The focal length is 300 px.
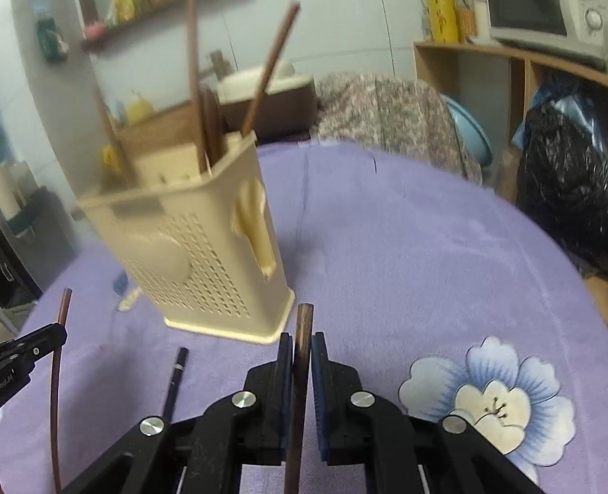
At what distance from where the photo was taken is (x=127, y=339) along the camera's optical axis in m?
0.270

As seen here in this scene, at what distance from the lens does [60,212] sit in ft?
2.649

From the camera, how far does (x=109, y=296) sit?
33.5 centimetres

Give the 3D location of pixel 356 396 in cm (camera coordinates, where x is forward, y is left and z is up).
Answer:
(7.2, -1.4, -4.0)

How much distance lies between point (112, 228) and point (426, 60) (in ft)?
4.036

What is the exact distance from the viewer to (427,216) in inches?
12.93

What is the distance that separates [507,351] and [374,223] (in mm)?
204

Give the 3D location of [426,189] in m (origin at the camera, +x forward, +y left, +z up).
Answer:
(0.371, -0.163, 0.078)

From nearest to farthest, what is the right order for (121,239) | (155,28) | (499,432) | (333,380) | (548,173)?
(333,380) < (499,432) < (121,239) < (548,173) < (155,28)

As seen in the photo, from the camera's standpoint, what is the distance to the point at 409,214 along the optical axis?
33.8 cm

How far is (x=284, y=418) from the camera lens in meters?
0.067

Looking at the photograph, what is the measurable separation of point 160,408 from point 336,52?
1181 millimetres

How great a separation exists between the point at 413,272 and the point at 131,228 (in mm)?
242

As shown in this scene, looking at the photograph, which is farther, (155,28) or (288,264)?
(155,28)

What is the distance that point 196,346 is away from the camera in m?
0.252

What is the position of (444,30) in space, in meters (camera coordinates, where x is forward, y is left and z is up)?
(0.721, -0.469, 0.734)

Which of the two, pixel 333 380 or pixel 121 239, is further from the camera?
pixel 121 239

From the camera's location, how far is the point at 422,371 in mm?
193

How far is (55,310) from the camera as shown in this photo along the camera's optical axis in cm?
33.9

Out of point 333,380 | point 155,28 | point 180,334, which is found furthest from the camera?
point 155,28

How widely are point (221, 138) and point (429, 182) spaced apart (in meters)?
0.301

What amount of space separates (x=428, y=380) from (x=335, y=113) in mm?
690

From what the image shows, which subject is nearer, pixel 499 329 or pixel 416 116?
pixel 499 329
